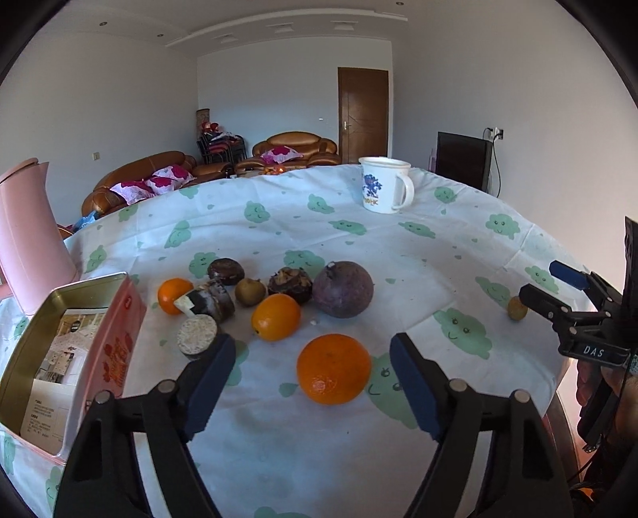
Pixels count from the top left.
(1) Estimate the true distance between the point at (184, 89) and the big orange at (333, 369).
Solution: Measured in 3D, the distance from the point at (184, 89) to the big orange at (333, 369) is 479 centimetres.
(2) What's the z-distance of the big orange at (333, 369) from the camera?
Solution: Looking through the camera, the big orange at (333, 369) is about 13 centimetres away.
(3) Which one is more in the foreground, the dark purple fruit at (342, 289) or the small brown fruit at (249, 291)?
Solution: For the dark purple fruit at (342, 289) versus the small brown fruit at (249, 291), closer to the camera is the dark purple fruit.
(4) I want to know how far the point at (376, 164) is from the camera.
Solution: The distance between the lens and the point at (376, 164) is 38 centimetres.
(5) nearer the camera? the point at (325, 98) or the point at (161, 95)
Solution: Between the point at (325, 98) and the point at (161, 95), the one that comes first in depth is the point at (161, 95).
